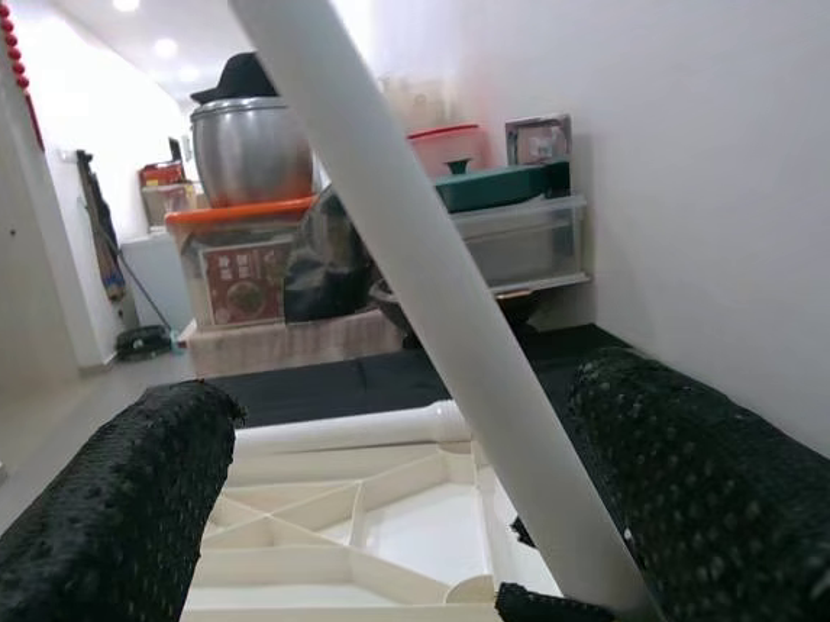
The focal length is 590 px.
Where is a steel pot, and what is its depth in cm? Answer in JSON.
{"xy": [248, 141], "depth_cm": 110.5}
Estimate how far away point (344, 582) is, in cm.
43.3
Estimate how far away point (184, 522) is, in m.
0.074
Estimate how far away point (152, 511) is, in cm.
6.9
